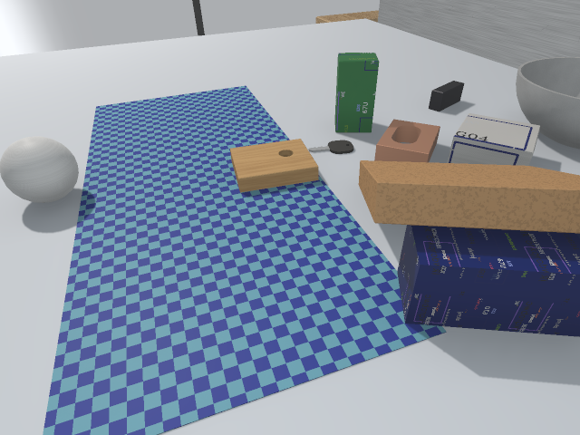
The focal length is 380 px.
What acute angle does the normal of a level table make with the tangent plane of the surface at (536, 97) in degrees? Roughly 12 deg
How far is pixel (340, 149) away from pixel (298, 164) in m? Roughly 0.071 m
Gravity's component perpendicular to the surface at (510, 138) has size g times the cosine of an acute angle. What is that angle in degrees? Roughly 0 deg
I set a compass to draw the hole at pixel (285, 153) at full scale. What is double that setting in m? Roughly 0.014 m
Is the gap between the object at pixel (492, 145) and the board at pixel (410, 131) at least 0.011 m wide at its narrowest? Yes
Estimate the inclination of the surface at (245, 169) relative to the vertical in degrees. Roughly 90 deg
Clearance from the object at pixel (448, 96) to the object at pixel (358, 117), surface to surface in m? Roughly 0.089 m
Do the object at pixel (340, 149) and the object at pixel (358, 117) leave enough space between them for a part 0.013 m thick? Yes
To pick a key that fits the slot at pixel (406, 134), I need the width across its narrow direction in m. Roughly 0.025 m
